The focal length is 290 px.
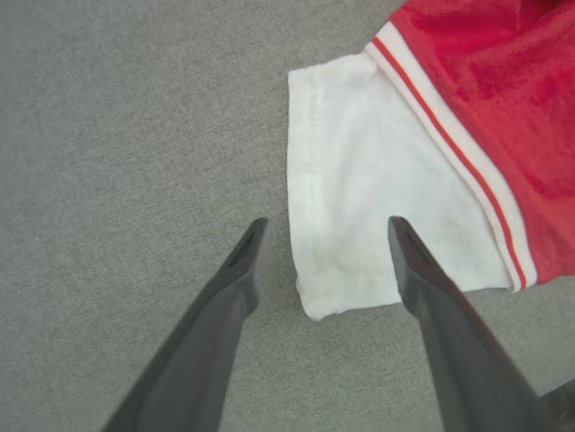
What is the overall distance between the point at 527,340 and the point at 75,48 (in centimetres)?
32.3

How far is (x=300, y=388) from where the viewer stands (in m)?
0.177

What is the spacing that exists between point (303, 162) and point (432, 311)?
0.351ft

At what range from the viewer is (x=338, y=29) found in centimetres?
15.4

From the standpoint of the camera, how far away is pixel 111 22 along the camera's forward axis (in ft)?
0.552

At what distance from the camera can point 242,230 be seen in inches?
6.58

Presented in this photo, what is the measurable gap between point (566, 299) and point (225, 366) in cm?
20.9

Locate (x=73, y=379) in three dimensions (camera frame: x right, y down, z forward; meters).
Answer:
(-0.128, 0.098, 0.185)

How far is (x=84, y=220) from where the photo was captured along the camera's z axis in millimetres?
176

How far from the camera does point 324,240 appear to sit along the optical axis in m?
0.161

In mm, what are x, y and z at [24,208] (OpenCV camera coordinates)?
(-154, -4, 181)

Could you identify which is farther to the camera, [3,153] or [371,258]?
[3,153]

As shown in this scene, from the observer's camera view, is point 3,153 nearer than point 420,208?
No

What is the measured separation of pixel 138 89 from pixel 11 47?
0.088m

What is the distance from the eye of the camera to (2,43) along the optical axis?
0.178 metres

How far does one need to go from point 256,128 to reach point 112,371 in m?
0.166

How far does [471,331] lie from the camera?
59mm

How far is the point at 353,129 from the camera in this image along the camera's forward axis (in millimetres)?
153

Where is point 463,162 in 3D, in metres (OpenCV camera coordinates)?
(0.095, -0.029, 0.147)

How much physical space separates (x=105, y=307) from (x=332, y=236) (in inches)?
5.42
